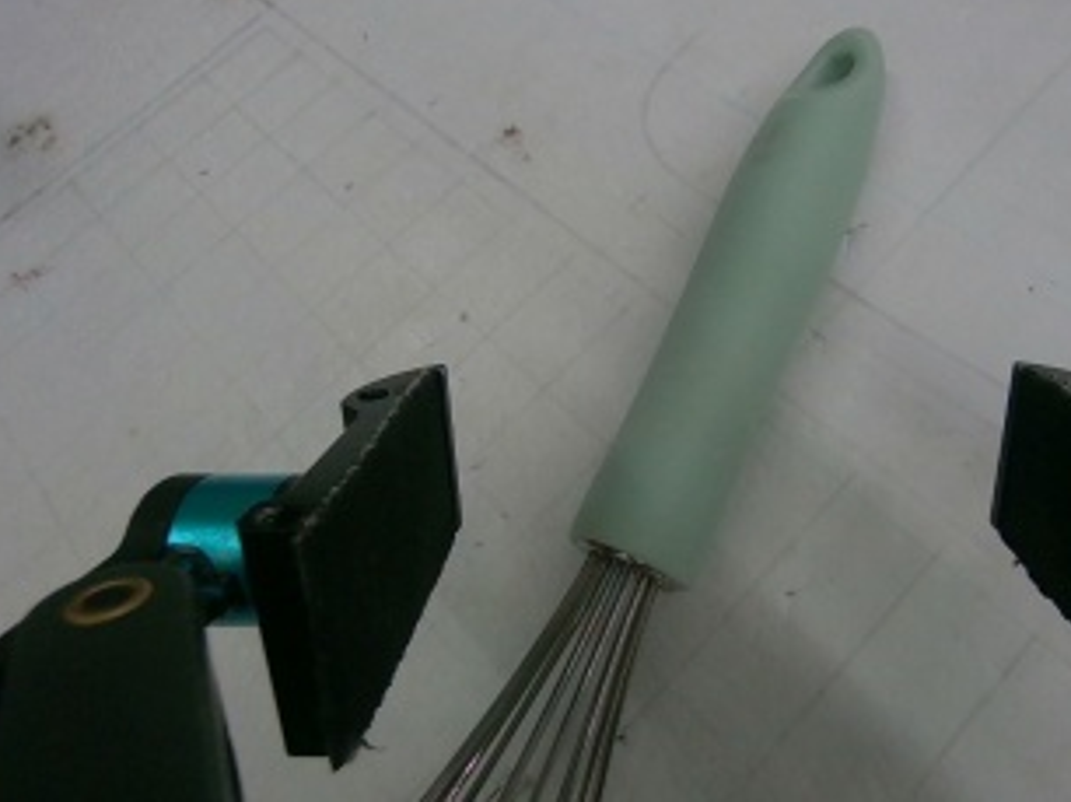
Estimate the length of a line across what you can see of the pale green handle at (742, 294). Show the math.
Real size ≈ 2.2 cm
Opposite edges: (694, 274), (803, 321)
Apparent size = √((803 - 694)² + (321 - 274)²) = 119 px
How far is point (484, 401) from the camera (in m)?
0.162
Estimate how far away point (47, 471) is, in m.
0.176
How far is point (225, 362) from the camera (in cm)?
17.9
